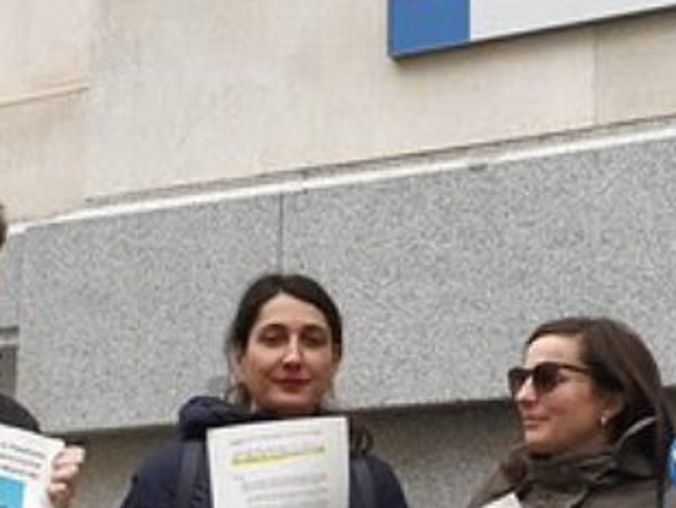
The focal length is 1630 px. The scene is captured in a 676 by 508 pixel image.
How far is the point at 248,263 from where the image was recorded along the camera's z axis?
4988 mm

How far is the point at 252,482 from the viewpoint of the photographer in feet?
10.1

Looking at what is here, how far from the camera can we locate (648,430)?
305cm

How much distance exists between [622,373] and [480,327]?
1472 millimetres

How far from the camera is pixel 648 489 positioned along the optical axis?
9.86ft

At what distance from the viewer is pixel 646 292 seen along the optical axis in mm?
4305

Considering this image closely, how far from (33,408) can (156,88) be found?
1123 mm

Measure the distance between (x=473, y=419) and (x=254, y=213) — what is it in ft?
3.18

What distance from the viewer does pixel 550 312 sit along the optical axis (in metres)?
4.43

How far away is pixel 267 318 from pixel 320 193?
1.64m

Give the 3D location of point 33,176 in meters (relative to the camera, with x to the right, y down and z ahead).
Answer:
(-1.10, -0.28, 6.07)

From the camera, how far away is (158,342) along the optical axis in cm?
507

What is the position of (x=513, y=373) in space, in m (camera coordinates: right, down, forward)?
(0.34, 0.23, 3.16)

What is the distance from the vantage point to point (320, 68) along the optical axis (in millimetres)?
5211

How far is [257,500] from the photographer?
3064mm

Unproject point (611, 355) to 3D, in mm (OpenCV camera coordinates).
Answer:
(522, 194, 3068)
